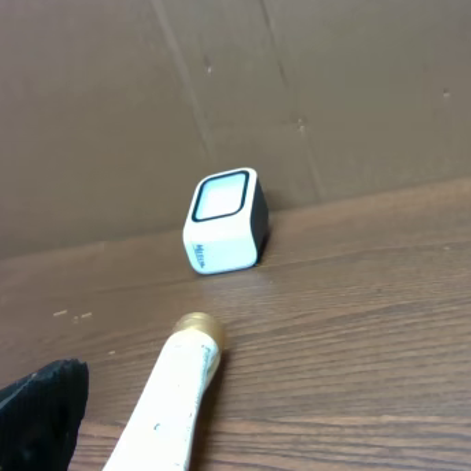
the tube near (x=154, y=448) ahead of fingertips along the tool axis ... 12.8 cm
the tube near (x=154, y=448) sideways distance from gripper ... 9.4 cm left
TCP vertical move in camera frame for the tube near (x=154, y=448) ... Down
